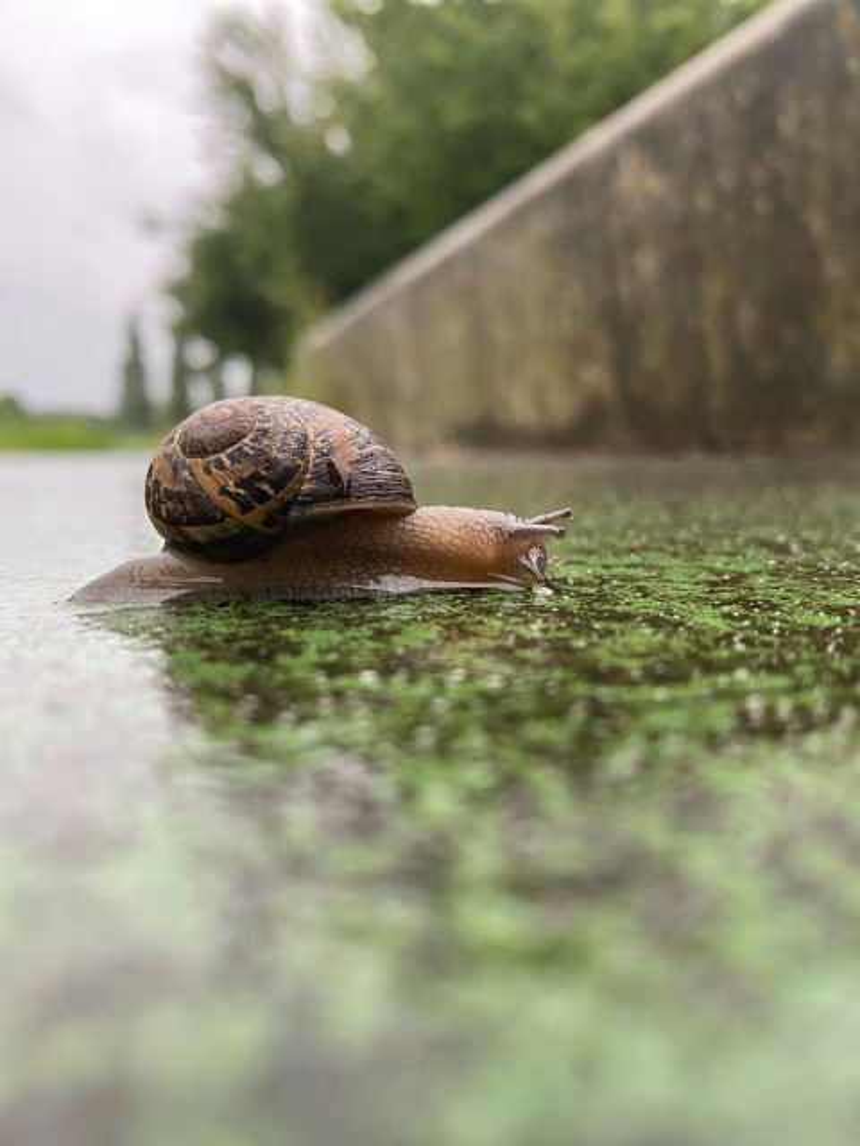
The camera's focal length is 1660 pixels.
Question: Which is farther out, pixel 710,944 or pixel 230,527?
Answer: pixel 230,527

Question: Now determine: pixel 328,579 or pixel 128,915, which is farther from the camera?
Answer: pixel 328,579

Question: What's the depth of the brown striped shell near 266,475 in this frame?
Answer: 19.2cm

